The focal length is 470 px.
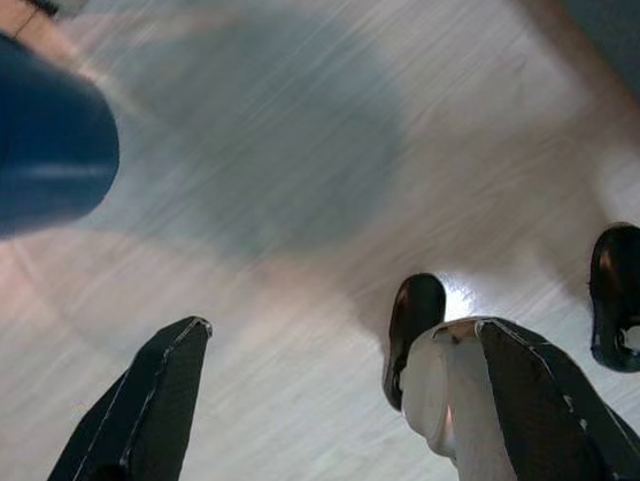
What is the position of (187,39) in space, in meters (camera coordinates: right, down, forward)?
(-0.165, -0.251, 0.589)

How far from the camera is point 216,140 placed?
1.966 ft

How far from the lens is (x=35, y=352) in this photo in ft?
2.084

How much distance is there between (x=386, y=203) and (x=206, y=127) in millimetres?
249

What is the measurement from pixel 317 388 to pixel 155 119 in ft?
1.346

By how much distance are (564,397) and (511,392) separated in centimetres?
1.9

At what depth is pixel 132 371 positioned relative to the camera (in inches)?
3.18

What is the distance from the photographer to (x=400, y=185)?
0.598 metres

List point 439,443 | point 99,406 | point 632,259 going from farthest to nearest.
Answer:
1. point 632,259
2. point 439,443
3. point 99,406

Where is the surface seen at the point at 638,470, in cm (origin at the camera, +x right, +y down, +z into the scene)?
(4.5, 3.3, 6.6)

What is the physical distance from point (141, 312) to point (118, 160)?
0.660 feet

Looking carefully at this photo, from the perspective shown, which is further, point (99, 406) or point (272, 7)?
point (272, 7)

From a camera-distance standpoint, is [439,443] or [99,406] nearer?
[99,406]

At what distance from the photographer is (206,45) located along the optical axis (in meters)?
0.590

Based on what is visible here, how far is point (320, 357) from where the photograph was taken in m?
0.628

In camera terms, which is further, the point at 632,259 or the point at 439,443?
the point at 632,259

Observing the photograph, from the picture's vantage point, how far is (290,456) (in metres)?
0.638

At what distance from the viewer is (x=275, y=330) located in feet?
2.055

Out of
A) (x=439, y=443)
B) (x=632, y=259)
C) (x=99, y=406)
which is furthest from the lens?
(x=632, y=259)

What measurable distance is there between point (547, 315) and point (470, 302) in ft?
0.334

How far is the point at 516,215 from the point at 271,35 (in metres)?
0.382

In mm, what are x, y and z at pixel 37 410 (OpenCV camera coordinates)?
(-397, 238, 646)

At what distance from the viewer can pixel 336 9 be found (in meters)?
0.583
